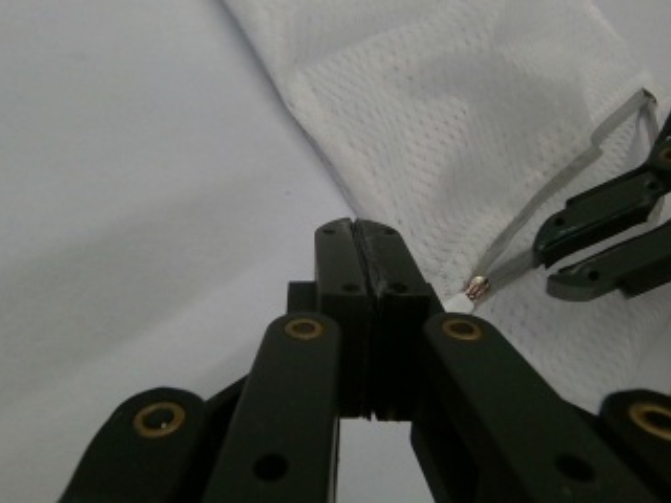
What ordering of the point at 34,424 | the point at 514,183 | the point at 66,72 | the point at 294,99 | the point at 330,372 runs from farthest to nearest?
the point at 514,183, the point at 294,99, the point at 66,72, the point at 34,424, the point at 330,372

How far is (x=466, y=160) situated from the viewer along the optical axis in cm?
21.7

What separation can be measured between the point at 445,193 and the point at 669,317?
0.526 feet

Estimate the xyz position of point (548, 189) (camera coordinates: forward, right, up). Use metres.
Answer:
(0.240, 0.109, 0.032)

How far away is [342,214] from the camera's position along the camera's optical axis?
7.08 inches

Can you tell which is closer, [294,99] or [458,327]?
[458,327]

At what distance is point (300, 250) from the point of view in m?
0.17

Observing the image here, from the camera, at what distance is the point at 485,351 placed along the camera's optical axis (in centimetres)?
6.8

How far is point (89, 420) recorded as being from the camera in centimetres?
11.8

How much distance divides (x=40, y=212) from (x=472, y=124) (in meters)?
0.19

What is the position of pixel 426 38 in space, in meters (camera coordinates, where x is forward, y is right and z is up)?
(0.226, 0.045, 0.105)

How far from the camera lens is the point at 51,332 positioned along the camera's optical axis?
120mm

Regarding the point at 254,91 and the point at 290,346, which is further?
the point at 254,91

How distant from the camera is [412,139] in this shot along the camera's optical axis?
0.20 metres

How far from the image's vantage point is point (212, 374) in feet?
0.45

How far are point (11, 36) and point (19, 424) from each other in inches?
4.71

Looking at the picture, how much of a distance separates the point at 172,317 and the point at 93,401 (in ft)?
0.10
